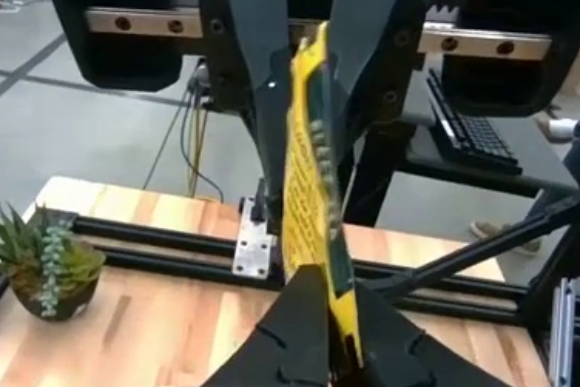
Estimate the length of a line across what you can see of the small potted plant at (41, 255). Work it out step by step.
Real size ≈ 14.1 cm
Edge pixels: (0, 215), (89, 301)
Size in pixels = √((89 − 0)² + (301 − 215)²) = 124 px
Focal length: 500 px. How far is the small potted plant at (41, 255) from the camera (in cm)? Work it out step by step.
Distance = focal length × real size ÷ size in pixels = 500 × 14.1 ÷ 124 = 56.9 cm
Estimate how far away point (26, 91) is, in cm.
278.5
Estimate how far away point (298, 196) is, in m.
0.106
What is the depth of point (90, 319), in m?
0.617
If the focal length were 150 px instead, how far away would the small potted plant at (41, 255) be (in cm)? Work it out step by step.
Distance = focal length × real size ÷ size in pixels = 150 × 14.1 ÷ 124 = 17.1 cm
